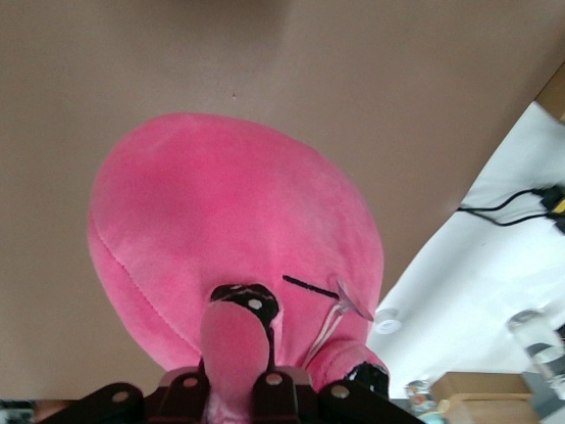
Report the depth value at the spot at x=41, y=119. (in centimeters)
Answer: Looks like 48.8 cm.
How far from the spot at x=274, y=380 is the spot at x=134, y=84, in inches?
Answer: roughly 17.9 in
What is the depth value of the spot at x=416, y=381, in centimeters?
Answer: I'd estimate 115.0 cm.
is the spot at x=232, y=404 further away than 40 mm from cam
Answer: Yep.
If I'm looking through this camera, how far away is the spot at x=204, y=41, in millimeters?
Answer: Around 460 mm.
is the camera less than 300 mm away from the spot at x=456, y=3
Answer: Nope.
